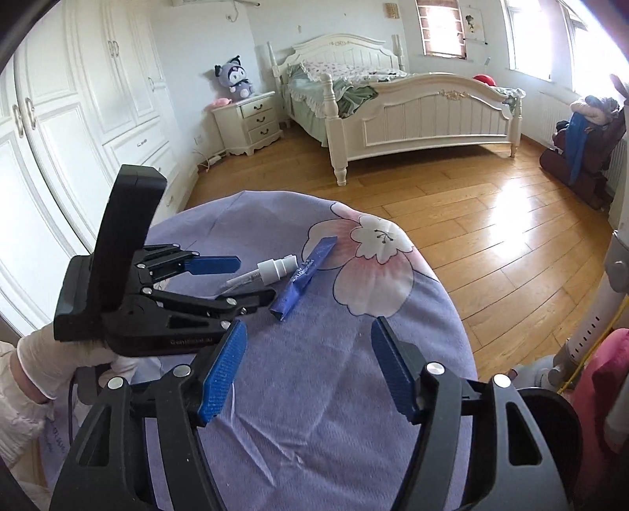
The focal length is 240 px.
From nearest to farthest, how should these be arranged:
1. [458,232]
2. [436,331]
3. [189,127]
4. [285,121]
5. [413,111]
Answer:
[436,331], [458,232], [413,111], [189,127], [285,121]

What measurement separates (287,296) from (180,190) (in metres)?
1.83

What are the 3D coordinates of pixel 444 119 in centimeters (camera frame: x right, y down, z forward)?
(92.3, -97.1, 124.6)

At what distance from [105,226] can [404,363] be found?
0.15 m

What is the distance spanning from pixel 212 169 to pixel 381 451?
258.4 cm

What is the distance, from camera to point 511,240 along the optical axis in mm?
859

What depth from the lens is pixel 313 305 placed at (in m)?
0.20

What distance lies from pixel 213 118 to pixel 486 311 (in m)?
2.78

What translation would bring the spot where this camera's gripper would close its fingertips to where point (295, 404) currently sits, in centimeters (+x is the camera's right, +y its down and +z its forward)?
(-1.0, 6.1, 1.6)

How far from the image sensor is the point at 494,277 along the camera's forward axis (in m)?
0.76

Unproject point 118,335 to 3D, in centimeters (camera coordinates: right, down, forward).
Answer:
(-10.2, 3.9, 9.6)

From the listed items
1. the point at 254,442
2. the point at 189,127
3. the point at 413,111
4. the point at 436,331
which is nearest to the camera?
the point at 254,442

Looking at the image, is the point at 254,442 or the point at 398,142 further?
the point at 398,142

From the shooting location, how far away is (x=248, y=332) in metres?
0.20

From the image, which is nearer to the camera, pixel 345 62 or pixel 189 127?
pixel 189 127

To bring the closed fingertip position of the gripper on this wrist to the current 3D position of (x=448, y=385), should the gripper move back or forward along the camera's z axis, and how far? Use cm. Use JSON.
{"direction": "back", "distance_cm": 6.6}

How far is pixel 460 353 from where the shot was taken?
0.14m

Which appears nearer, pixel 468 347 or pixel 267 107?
pixel 468 347

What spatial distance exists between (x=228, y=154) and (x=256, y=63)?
127.5cm

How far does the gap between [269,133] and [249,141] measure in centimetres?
28.8

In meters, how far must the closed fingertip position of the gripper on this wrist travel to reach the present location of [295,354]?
0.06

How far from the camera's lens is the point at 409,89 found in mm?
1085

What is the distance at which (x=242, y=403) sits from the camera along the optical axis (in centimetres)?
15.0

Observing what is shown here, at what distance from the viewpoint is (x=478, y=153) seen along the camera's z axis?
5.120ft

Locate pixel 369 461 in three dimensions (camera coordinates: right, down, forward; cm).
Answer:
(3.6, 11.9, 10.4)

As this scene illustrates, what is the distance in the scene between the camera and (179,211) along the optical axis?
1542 mm

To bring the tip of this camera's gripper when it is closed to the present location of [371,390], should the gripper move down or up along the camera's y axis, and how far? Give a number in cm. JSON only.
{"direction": "down", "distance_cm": 4.8}
